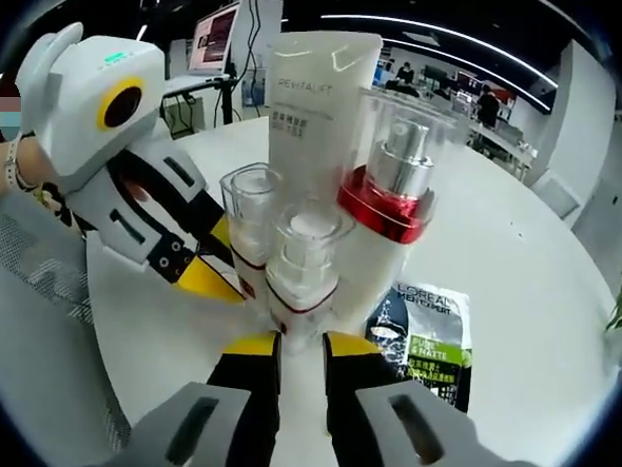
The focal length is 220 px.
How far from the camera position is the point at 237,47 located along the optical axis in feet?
7.999

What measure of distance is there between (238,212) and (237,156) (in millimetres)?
321

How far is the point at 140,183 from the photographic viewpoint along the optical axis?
0.114 metres

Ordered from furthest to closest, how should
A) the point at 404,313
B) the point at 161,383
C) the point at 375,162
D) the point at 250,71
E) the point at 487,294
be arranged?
the point at 250,71 → the point at 487,294 → the point at 404,313 → the point at 161,383 → the point at 375,162

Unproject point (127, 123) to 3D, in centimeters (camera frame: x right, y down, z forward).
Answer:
(-9.2, -5.6, 7.3)

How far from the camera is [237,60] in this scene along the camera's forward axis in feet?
8.456

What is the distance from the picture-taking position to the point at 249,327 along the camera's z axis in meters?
0.161

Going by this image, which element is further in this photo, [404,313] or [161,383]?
[404,313]

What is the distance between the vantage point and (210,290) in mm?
119

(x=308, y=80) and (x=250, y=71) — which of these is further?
(x=250, y=71)

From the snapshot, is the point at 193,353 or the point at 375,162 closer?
the point at 375,162

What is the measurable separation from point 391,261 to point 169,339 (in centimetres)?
17.3

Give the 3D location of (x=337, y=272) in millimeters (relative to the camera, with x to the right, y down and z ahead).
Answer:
(13, 18, 102)

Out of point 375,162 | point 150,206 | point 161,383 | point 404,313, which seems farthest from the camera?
point 150,206

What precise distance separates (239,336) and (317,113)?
16.0 cm

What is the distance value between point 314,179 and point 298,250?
3.8 cm

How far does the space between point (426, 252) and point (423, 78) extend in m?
5.119

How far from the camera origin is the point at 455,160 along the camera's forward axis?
1.723ft

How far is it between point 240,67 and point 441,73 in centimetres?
387.9

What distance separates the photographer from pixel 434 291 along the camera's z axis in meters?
0.200

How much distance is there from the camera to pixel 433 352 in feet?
0.495

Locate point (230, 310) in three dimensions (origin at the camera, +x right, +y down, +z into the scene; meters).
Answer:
(-0.067, 0.064, 0.169)

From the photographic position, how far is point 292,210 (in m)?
0.083
